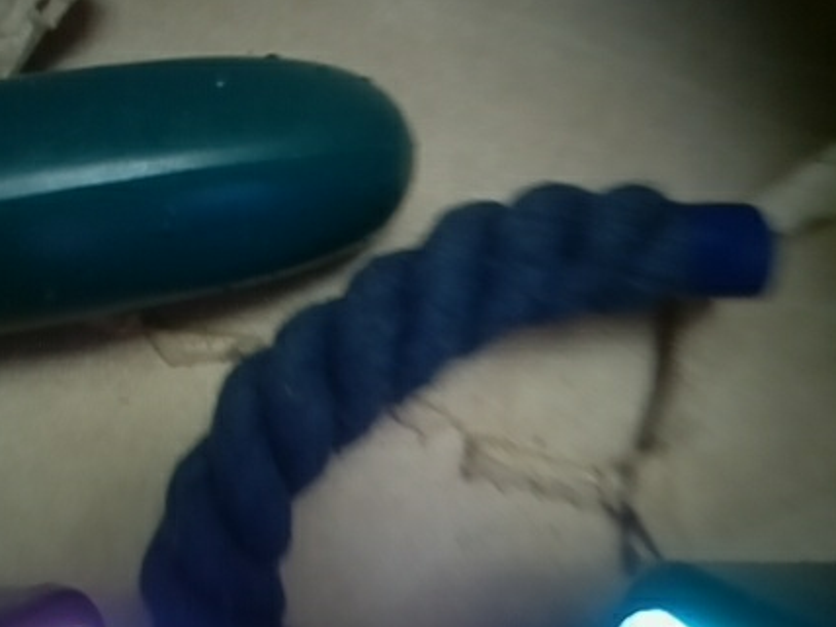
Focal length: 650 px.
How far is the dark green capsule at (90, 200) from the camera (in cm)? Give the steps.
Actual size: about 2.5 cm
Edge pixels: (69, 70), (109, 309)
Size in the image = sqrt((109 - 69)^2 + (309 - 70)^2) = 242 px
Distance from the camera = focal length * actual size / size in the image = 650 * 2.5 / 242 = 6.7 cm
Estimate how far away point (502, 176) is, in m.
0.090
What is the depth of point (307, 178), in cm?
6.9
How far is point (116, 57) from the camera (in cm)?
8.4
